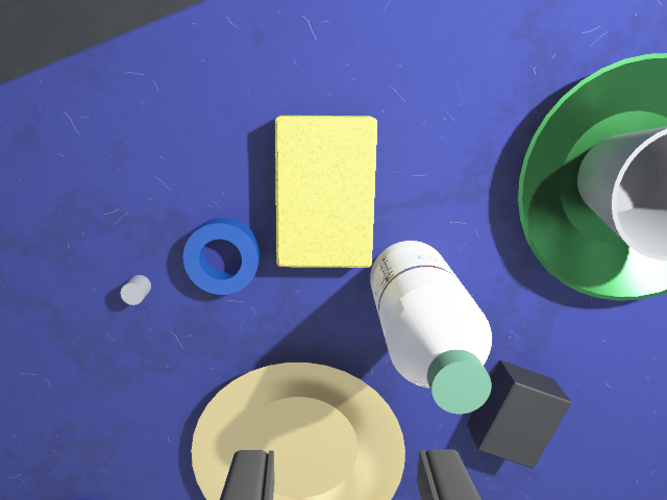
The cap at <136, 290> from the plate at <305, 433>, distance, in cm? around 18.8 cm
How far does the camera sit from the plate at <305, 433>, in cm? around 47.7 cm
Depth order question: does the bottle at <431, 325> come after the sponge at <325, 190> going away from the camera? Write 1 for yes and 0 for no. 0
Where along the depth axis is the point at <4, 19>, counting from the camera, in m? around 1.241 m
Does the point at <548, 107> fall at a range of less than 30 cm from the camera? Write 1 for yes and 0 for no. 0
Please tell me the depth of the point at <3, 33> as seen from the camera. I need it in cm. around 124.9 cm
